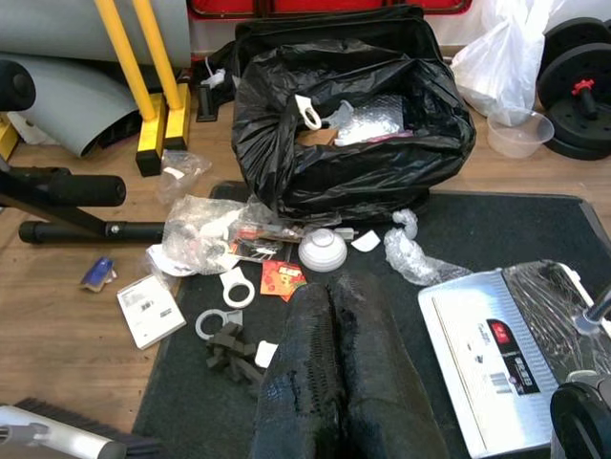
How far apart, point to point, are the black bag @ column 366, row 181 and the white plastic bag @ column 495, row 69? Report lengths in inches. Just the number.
25.0

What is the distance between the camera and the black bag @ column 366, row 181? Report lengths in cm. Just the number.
82.3

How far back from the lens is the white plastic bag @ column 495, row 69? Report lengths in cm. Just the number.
112.6

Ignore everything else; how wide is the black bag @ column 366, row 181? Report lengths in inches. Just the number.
19.2

